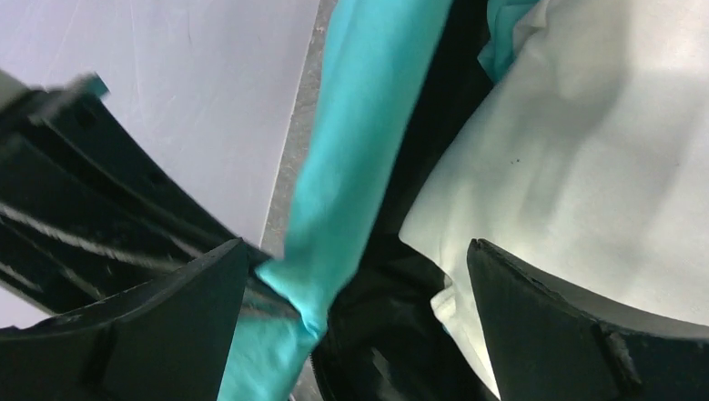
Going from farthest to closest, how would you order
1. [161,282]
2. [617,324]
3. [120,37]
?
[120,37] → [161,282] → [617,324]

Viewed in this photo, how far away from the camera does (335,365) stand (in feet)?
0.94

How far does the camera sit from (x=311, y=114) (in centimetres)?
54.0

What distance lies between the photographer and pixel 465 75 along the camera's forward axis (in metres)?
0.26

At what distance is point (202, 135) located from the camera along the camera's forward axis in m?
0.62

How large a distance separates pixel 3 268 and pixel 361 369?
214 millimetres

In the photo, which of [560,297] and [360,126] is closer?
[560,297]

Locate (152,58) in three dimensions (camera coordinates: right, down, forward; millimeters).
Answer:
(-277, -195, 542)

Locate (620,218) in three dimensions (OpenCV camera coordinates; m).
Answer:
(0.104, 0.007, 0.150)

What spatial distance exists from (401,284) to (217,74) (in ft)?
1.49

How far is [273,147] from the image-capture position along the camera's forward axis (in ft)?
2.24

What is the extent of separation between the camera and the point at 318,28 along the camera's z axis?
0.55 m

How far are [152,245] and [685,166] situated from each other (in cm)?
19.7

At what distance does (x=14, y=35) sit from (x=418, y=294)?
21.42 inches

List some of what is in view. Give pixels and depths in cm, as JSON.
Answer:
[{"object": "teal cloth", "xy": [368, 119], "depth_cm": 14.2}, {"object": "white garment", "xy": [595, 146], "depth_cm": 15.7}]

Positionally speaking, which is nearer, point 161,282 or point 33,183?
point 161,282

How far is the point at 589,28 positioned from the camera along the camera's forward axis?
15.9 cm

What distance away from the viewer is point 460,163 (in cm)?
20.6
